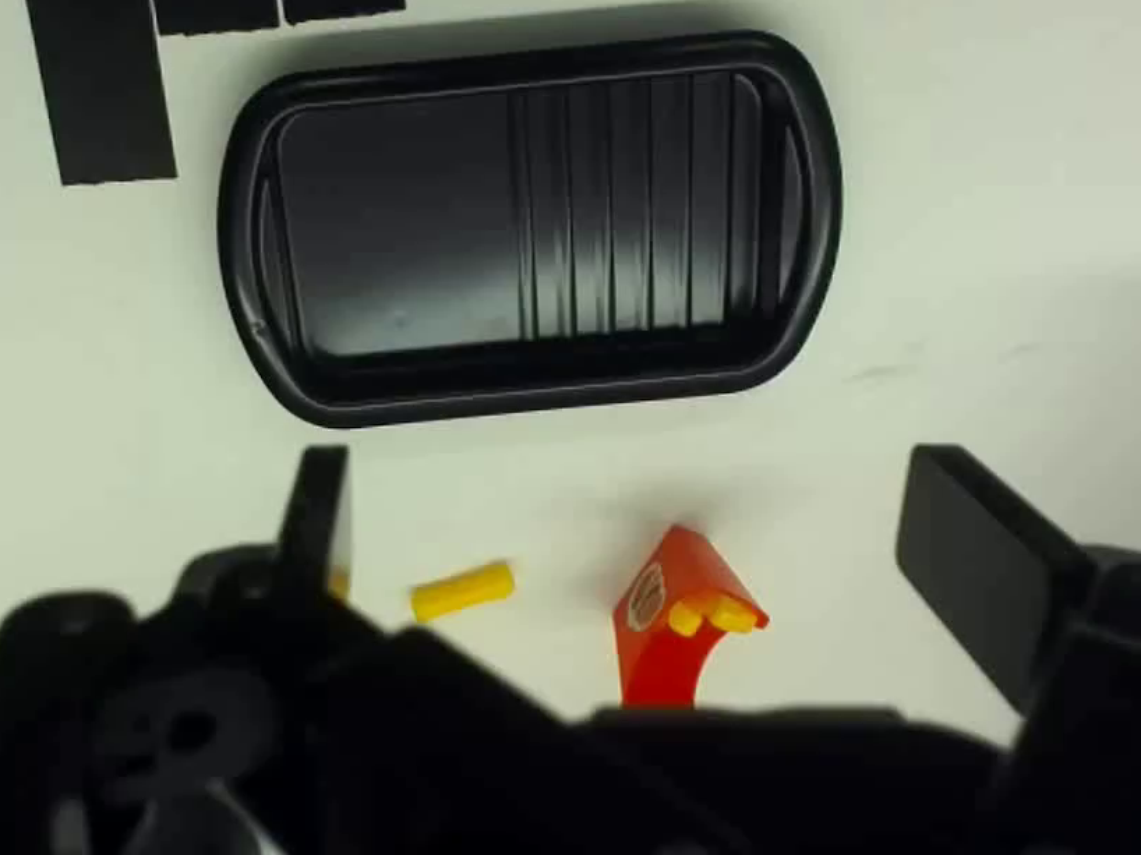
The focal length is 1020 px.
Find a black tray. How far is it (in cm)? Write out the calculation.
Pixel: (532, 225)
Edges: (220, 260), (838, 202)
Size in pixels = √((838 − 220)² + (260 − 202)²) = 621 px
Real size ≈ 26.2 cm
Depth = focal length × real size / size in pixels = 1020 × 26.2 / 621 = 43.0 cm
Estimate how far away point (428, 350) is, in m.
0.47
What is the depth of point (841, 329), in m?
0.48
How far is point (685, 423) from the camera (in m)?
0.49
